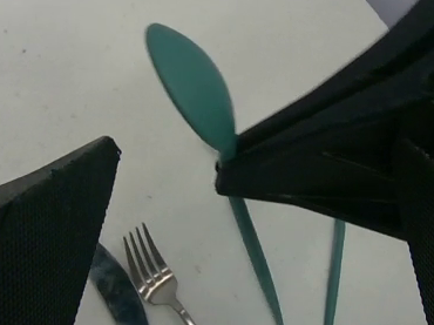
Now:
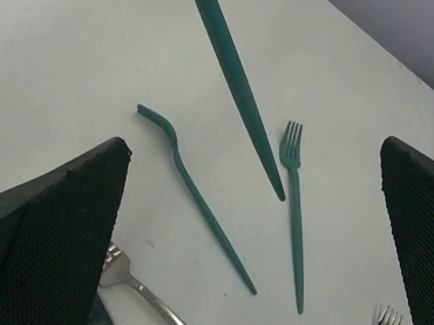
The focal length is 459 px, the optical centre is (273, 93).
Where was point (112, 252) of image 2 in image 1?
[164, 274]
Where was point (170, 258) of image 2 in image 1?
[213, 287]
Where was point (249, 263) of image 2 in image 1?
[284, 306]
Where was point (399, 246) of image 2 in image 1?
on the gripper
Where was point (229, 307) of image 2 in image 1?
out of view
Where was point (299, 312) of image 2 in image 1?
out of view
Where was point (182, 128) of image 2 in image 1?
hidden
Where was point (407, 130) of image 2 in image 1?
out of view
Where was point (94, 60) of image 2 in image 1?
hidden
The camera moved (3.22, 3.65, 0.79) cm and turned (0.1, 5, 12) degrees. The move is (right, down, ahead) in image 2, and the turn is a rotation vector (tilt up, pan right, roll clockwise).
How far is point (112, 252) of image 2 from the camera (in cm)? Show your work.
Same point in image 1: (164, 274)
Lens distortion: small
Corrected for the turn = (164, 274) rotated by (-0.1, -5, -12) degrees = (162, 302)
Disparity in x = 162 - 112 = 50 px
Pixels from centre = 162 - 273 = -111 px
Depth = (focal length * move right - pixels from centre * move ahead) / disparity = (459 * 3.22 - (-111) * 0.79) / 50 = (1477.98 - (-87.69)) / 50 = 1565.67 / 50 = 31.3 cm
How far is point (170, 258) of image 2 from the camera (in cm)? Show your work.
Same point in image 1: (213, 287)
Lens distortion: small
Corrected for the turn = (213, 287) rotated by (-0.1, -5, -12) degrees = (215, 303)
Disparity in x = 215 - 170 = 45 px
Pixels from centre = 215 - 273 = -58 px
Depth = (focal length * move right - pixels from centre * move ahead) / disparity = (459 * 3.22 - (-58) * 0.79) / 45 = (1477.98 - (-45.82)) / 45 = 1523.8 / 45 = 33.9 cm
